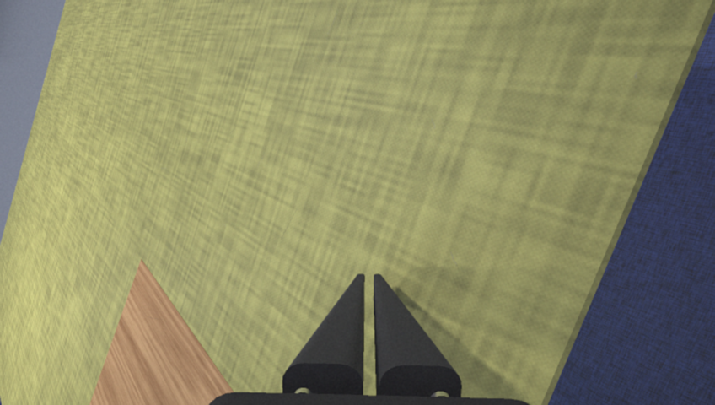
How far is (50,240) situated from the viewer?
1.693ft

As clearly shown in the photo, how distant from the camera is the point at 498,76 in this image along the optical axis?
0.492 feet

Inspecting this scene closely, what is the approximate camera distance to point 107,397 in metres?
0.33

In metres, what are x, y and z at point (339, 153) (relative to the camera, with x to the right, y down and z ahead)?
(-0.011, -0.030, 0.198)

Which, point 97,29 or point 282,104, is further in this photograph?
point 97,29

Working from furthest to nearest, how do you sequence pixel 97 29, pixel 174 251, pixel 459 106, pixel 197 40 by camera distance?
pixel 97 29, pixel 197 40, pixel 174 251, pixel 459 106

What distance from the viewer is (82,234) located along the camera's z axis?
437 millimetres

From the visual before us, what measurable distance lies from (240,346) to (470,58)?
233mm

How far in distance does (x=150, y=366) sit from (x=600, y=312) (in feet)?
2.35

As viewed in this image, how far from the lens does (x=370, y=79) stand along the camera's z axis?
0.19 meters

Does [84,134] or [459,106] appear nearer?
[459,106]

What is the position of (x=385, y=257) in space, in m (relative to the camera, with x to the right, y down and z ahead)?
(0.015, 0.030, 0.171)

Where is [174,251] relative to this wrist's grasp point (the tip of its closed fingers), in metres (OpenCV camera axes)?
(-0.176, 0.002, 0.129)

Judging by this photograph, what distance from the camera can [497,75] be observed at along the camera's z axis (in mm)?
150

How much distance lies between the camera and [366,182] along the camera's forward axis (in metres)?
0.18

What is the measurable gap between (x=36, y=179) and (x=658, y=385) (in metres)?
1.20

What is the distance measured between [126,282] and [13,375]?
42.7 cm

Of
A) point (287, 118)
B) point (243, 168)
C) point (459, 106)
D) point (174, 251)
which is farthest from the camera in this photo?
point (174, 251)

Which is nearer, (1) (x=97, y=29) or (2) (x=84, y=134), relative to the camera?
(2) (x=84, y=134)

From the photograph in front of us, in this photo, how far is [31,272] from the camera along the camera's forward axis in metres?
0.55

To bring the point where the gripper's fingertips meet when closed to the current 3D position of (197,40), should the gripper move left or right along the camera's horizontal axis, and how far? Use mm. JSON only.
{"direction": "left", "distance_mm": 169}

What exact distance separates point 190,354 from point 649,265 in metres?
0.73

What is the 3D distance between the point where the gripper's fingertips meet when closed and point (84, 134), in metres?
0.56

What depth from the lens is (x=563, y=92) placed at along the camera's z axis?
0.13 metres

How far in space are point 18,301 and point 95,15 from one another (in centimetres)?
52.5

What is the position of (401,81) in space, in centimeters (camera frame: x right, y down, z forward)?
(2.5, -6.8, 18.0)
